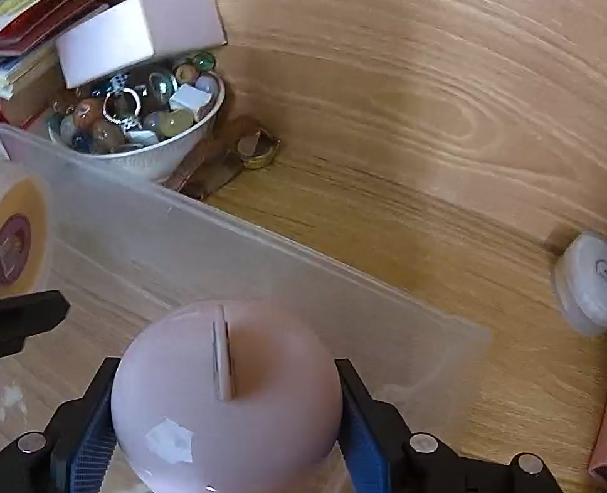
Q: Estimate how far from the lens the spot at pixel 499,453 is.
A: 16.1 centimeters.
Q: Estimate how far from the lens the spot at pixel 140,238 is.
A: 20.2 centimeters.
Q: Could you estimate how far the spot at pixel 501,79 is from the camera?
A: 18.3 centimeters.
Q: Depth comparison between the spot at pixel 522,310 and the spot at pixel 13,391: which is farther?
A: The spot at pixel 522,310.
Q: The spot at pixel 464,438 and the spot at pixel 452,86: which one is nearer to the camera?
A: The spot at pixel 464,438.
Q: I'm wondering how far the spot at pixel 464,438 is from the spot at pixel 522,310.
A: 9.2 centimeters.
